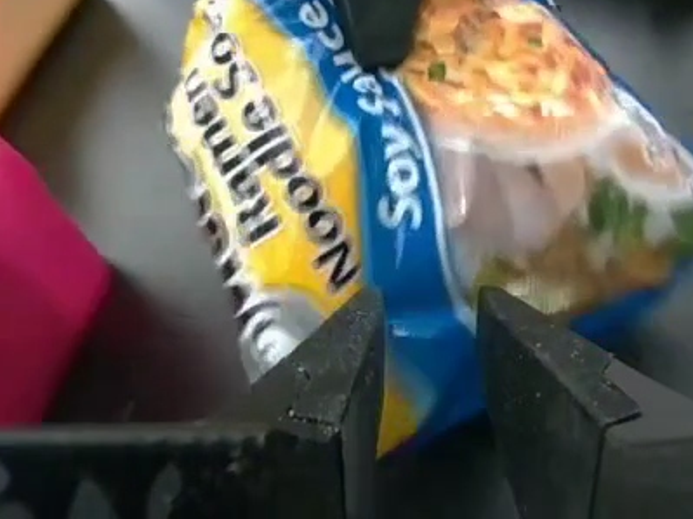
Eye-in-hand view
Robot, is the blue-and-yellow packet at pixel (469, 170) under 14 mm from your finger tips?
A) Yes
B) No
B
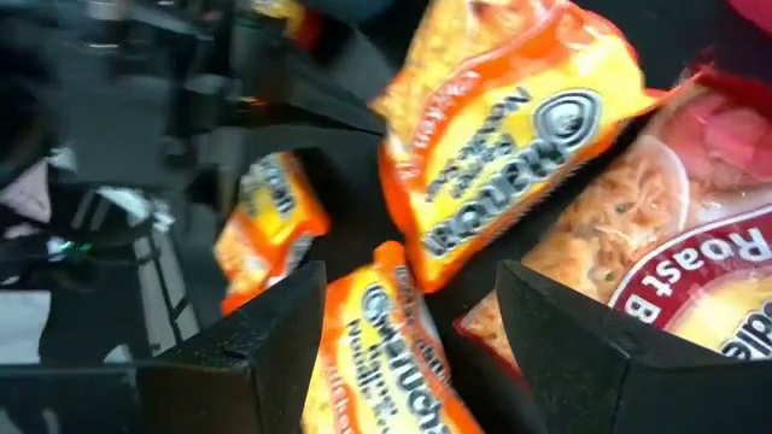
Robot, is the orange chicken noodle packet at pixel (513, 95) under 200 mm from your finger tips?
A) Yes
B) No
A
